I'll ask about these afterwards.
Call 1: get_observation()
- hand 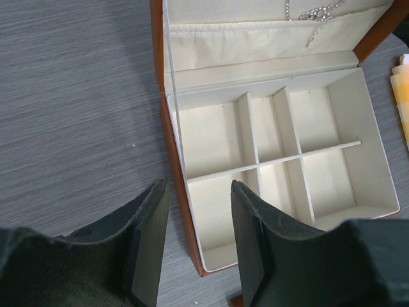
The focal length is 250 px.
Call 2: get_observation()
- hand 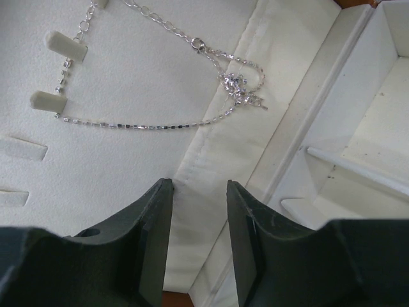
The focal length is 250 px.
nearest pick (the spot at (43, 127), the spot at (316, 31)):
spot at (43, 127)
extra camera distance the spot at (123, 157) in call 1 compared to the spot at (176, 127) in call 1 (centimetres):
4
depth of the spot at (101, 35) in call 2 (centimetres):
10
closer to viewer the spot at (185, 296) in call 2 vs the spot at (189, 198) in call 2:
spot at (189, 198) in call 2
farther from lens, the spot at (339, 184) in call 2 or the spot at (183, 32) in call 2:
spot at (339, 184) in call 2
